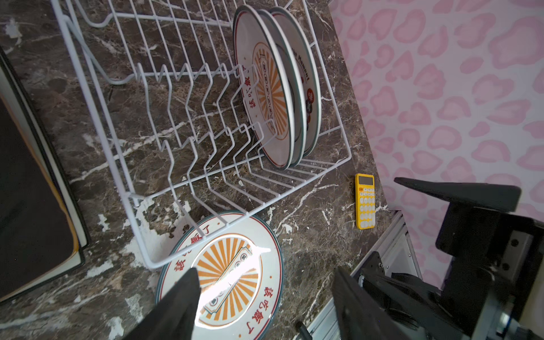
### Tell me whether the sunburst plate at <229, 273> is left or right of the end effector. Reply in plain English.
Confirmed: left.

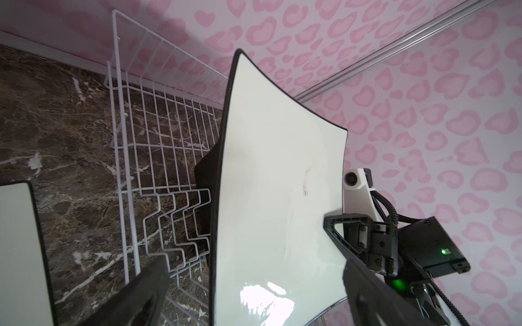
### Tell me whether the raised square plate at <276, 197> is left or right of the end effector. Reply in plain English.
Confirmed: right.

